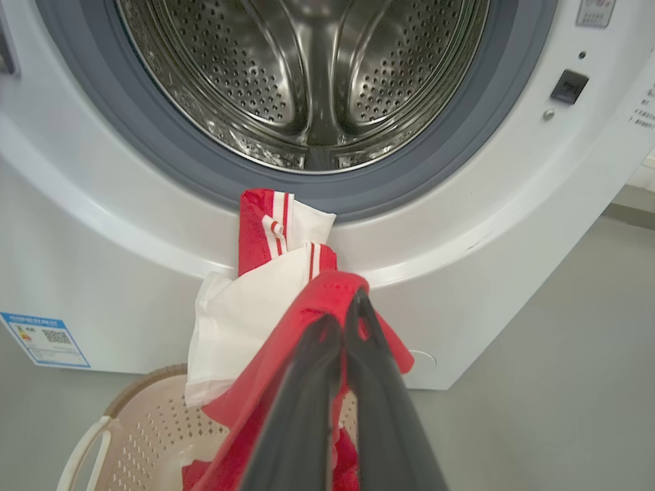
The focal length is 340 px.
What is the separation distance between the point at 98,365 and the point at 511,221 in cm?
51.1

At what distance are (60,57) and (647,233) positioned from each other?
5.036ft

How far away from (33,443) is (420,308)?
474 mm

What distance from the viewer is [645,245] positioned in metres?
0.989

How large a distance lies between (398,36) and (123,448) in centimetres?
56.6

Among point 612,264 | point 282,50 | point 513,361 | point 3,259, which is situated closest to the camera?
point 3,259

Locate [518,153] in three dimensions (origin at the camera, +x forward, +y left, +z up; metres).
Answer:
(0.254, -0.155, 0.075)

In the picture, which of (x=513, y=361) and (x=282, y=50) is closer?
(x=282, y=50)

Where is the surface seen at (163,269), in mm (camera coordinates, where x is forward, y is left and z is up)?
(310, 148, -21)

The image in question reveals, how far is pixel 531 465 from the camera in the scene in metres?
0.446

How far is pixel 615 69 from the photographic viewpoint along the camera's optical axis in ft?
0.673

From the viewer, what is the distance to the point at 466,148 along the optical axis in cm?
24.9

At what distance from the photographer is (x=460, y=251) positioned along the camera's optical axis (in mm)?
310

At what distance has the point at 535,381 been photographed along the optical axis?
55.2 centimetres

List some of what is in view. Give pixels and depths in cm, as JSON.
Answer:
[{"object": "steel drum", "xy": [312, 82], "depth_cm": 48.4}]

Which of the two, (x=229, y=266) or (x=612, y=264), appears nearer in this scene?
(x=229, y=266)

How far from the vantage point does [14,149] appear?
0.234 meters

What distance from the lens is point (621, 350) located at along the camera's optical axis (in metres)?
0.638
